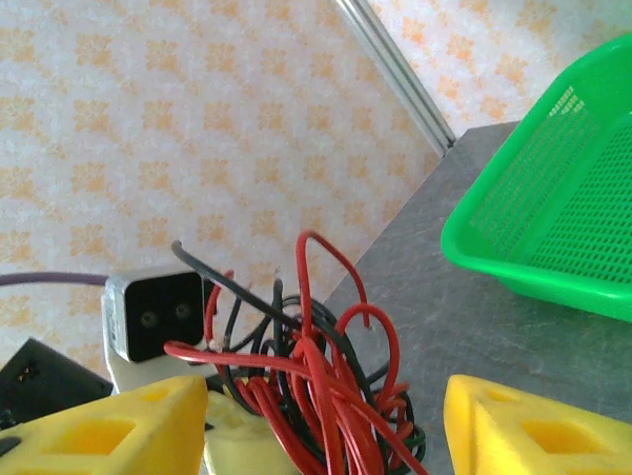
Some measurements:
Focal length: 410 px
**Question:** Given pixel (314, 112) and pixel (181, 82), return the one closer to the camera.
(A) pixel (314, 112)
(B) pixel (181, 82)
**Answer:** B

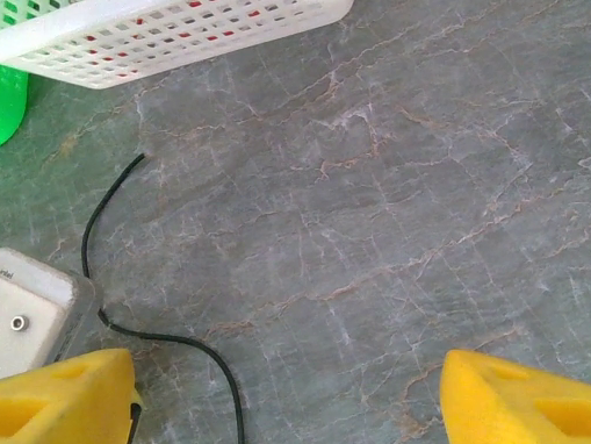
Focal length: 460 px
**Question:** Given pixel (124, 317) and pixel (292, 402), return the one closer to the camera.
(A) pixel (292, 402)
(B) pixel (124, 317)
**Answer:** A

